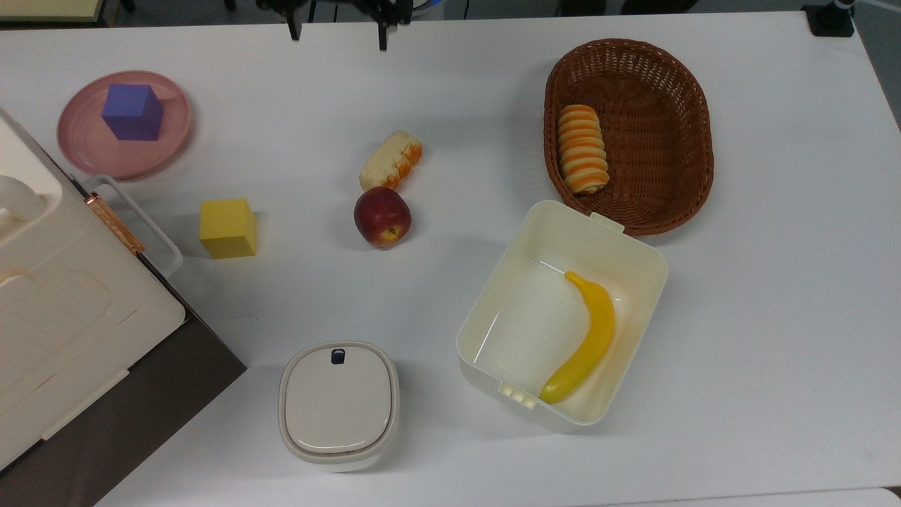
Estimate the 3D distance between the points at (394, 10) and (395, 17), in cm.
1.5
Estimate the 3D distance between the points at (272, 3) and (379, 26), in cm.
10.6
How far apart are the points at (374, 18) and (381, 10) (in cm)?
1.4
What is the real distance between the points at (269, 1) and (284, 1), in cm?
1.4
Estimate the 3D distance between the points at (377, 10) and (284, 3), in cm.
9.1
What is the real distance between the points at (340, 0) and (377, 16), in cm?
3.8
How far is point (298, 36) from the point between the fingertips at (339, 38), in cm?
4.3
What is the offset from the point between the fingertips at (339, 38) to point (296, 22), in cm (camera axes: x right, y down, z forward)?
-4.1, -1.0, -1.8
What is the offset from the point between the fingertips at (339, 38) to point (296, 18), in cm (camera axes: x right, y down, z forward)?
-4.1, -1.3, -2.0
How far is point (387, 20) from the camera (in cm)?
61.8
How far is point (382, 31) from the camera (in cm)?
63.4
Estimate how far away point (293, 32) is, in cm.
64.7
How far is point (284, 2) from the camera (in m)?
0.608
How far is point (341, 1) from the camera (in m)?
0.601
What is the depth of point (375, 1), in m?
0.607
